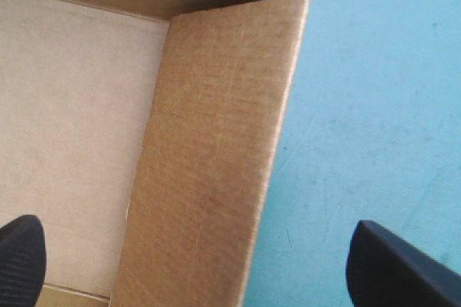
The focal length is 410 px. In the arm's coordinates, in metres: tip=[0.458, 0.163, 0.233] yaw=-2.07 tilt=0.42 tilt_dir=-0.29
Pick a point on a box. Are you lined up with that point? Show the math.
Box: at (107, 97)
Where the gripper would land: (206, 222)
Error right in the image: about -0.068 m
Error up in the image: about 0.064 m
Image right, in the arm's axes = (cos(yaw), sin(yaw)) = (cos(-2.07), sin(-2.07)) = (-0.479, -0.878)
Image up, in the arm's axes = (-sin(yaw), cos(yaw)) = (0.878, -0.479)
Move = error right * image right + error up * image up = -0.068 * (-0.479, -0.878) + 0.064 * (0.878, -0.479) = (0.089, 0.029) m
Goal = tip + move = (0.458, 0.163) + (0.089, 0.029) = (0.547, 0.192) m
Length of the move = sqrt(0.089^2 + 0.029^2) = 0.094 m
Lined up (within 0.02 m)? 0.094 >= 0.02, so no
